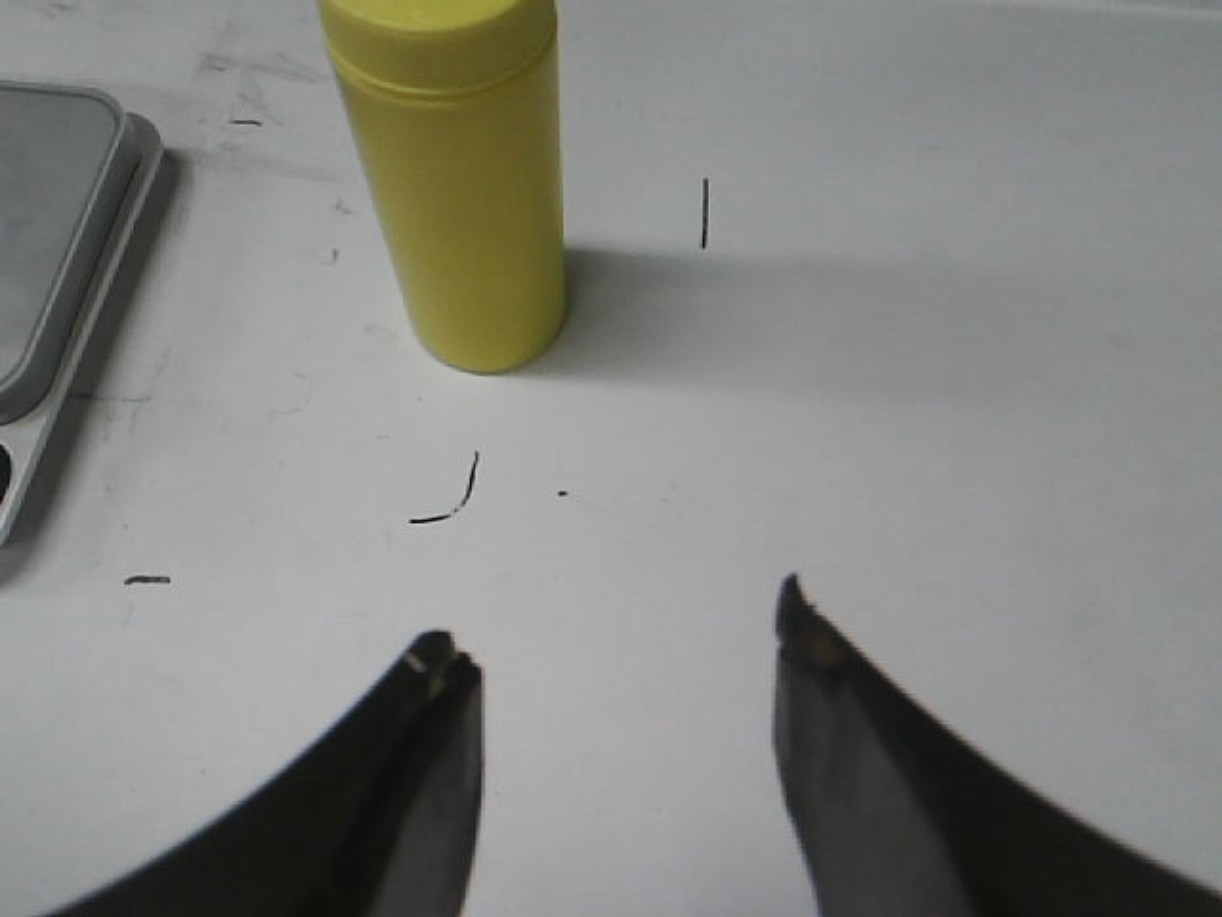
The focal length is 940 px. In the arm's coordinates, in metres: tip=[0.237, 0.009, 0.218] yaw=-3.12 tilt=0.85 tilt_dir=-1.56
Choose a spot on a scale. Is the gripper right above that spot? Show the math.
Scale: pixel (79, 157)
Spot straight below the gripper: (616, 848)
Offset right in the image ≈ -0.204 m
Offset up in the image ≈ 0.242 m
Image right, in the arm's axes = (cos(yaw), sin(yaw)) = (cos(-3.12), sin(-3.12)) = (-1.000, -0.022)
Image up, in the arm's axes = (-sin(yaw), cos(yaw)) = (0.022, -1.000)
Move = offset right · image right + offset up · image up = -0.204 · (-1.000, -0.022) + 0.242 · (0.022, -1.000) = (0.209, -0.238) m
Goal = tip + move = (0.237, 0.009) + (0.209, -0.238) = (0.446, -0.229) m
Length of the move = √(0.209² + (-0.238)²) = 0.317 m
Lined up (within 0.02 m)? 0.317 ≥ 0.02, so no
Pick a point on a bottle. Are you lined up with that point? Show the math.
Bottle: pixel (447, 81)
Spot straight below the gripper: (616, 848)
Offset right in the image ≈ -0.042 m
Offset up in the image ≈ 0.166 m
Image right, in the arm's axes = (cos(yaw), sin(yaw)) = (cos(-3.12), sin(-3.12)) = (-1.000, -0.022)
Image up, in the arm's axes = (-sin(yaw), cos(yaw)) = (0.022, -1.000)
Move = offset right · image right + offset up · image up = -0.042 · (-1.000, -0.022) + 0.166 · (0.022, -1.000) = (0.046, -0.165) m
Goal = tip + move = (0.237, 0.009) + (0.046, -0.165) = (0.283, -0.156) m
Length of the move = √(0.046² + (-0.165)²) = 0.171 m
Lined up (within 0.02 m)? 0.171 ≥ 0.02, so no
